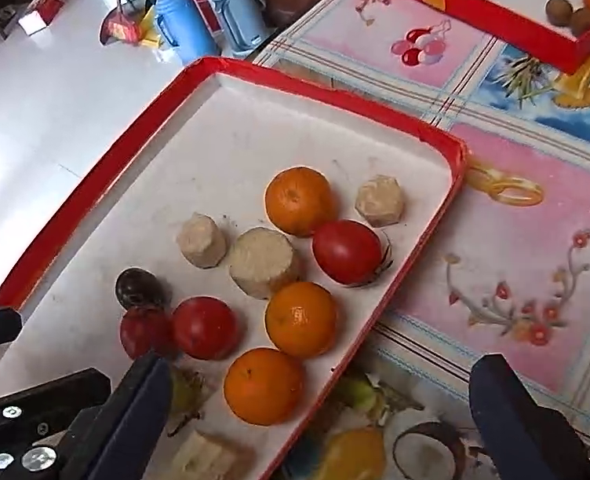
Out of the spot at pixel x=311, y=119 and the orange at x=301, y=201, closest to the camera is the orange at x=301, y=201.
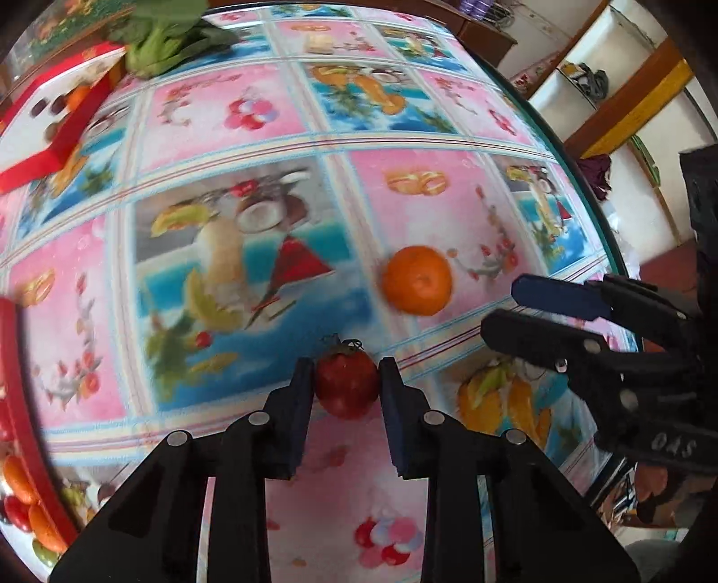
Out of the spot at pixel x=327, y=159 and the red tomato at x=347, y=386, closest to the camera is the red tomato at x=347, y=386.
